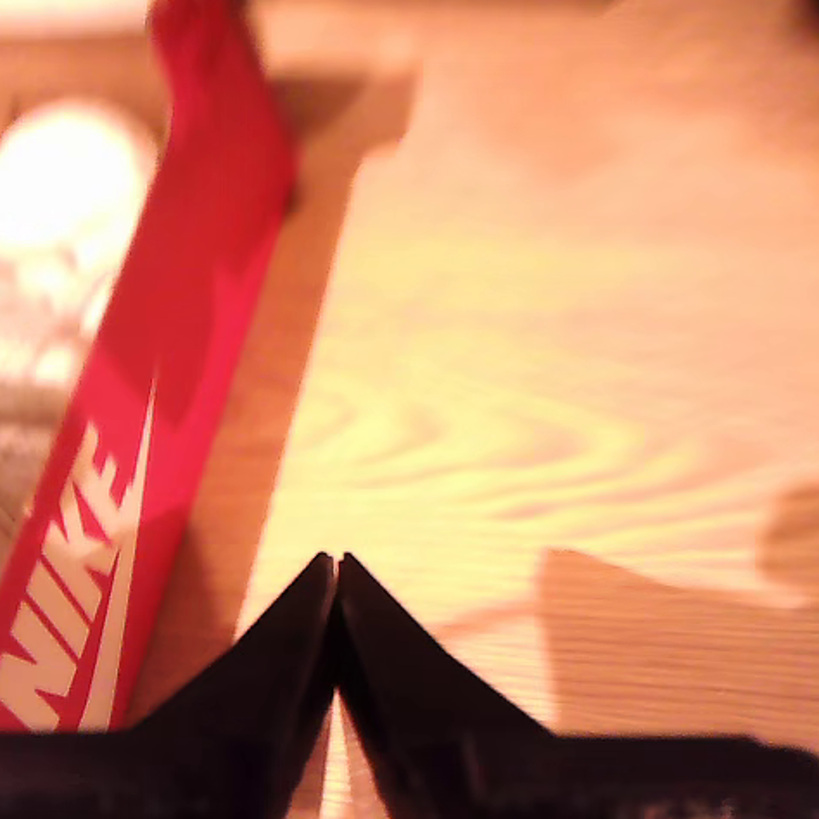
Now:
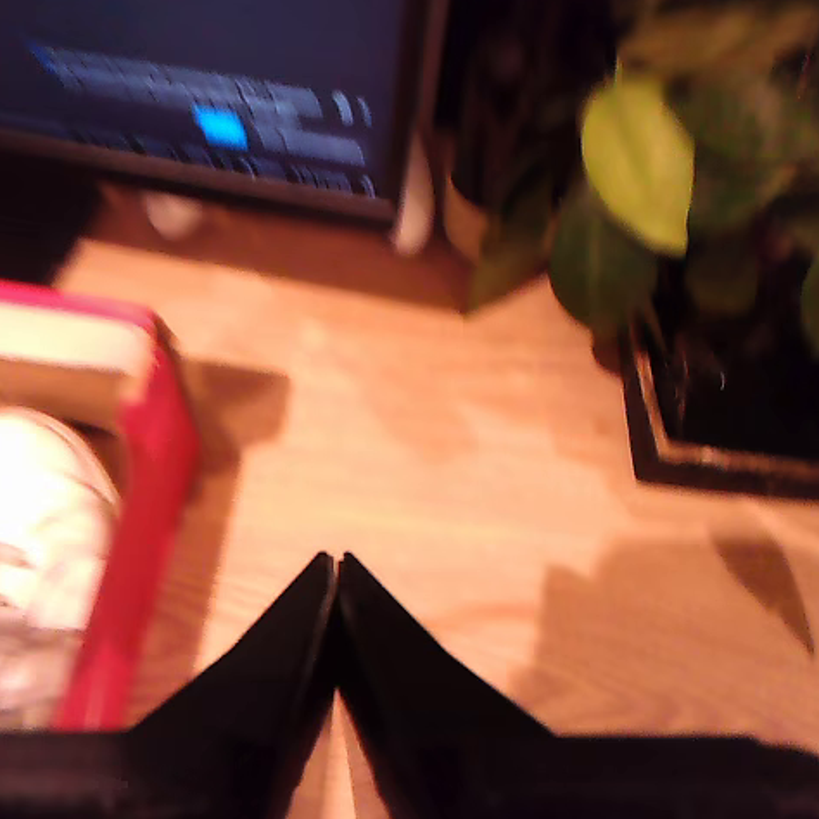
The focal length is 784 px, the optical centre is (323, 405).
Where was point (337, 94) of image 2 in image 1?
out of view
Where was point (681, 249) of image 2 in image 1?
out of view
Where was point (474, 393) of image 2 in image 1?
[631, 80]
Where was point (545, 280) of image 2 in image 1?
out of view
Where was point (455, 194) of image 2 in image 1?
out of view
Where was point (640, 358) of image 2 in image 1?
out of view
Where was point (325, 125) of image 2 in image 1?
out of view
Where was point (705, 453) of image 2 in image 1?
out of view
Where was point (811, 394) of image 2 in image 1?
out of view
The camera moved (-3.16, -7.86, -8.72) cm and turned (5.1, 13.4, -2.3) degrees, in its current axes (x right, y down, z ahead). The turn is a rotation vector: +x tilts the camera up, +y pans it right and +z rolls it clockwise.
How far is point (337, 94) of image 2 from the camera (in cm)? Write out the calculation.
Match in image 1: out of view, so can't triangulate
Depth by eye ≈ 25.5 cm
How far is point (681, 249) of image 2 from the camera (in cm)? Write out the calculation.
Match in image 1: out of view, so can't triangulate
Depth by eye ≈ 24.4 cm
